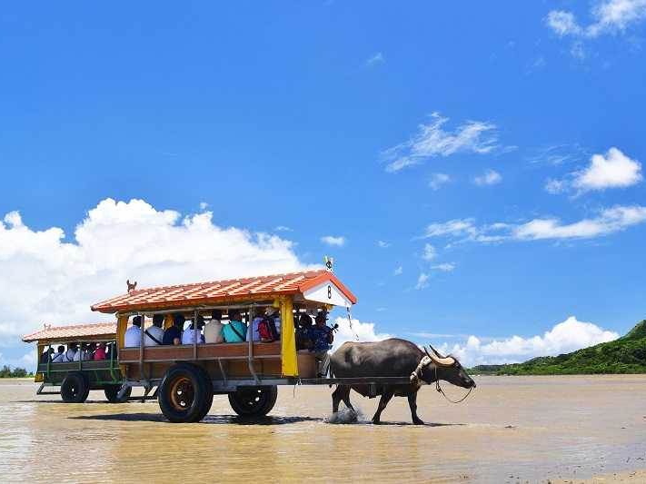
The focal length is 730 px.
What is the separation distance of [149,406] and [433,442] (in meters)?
11.6

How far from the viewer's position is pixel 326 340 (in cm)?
1424

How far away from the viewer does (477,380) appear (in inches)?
2197

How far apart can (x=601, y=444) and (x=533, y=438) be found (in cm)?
108

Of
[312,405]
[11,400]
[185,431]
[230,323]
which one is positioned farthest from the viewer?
[11,400]

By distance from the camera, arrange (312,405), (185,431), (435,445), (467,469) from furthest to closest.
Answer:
(312,405)
(185,431)
(435,445)
(467,469)

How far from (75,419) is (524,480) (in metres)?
10.6

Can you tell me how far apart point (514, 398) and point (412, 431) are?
1348 centimetres

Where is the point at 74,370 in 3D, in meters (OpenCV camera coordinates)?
(-7.34, 3.78, 21.38)

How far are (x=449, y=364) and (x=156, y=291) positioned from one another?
638cm

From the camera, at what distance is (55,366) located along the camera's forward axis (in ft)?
71.8

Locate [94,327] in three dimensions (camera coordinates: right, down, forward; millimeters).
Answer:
(-6844, 2556, 21678)

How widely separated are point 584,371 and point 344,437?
47741 millimetres

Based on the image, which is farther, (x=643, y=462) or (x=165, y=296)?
(x=165, y=296)

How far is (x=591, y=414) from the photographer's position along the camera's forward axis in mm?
15945

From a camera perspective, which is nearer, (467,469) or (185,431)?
(467,469)

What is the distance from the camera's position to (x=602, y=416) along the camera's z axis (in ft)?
50.4

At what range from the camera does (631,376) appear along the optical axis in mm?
44765

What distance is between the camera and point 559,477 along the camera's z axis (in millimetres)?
7318

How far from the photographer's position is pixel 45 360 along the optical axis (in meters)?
22.3

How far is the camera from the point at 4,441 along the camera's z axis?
10.5m

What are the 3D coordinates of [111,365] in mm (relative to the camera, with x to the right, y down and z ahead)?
(-5905, 3450, 20235)

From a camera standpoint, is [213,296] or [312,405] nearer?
[213,296]
